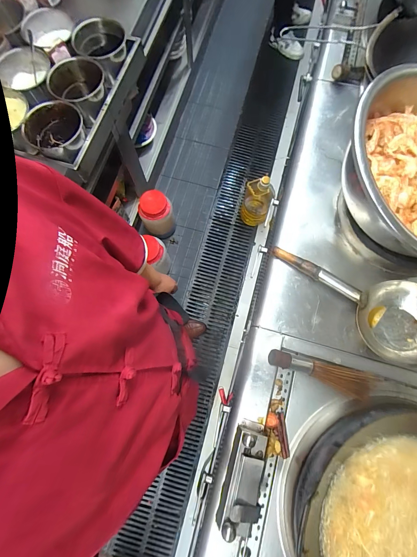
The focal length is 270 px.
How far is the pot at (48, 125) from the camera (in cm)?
78.2
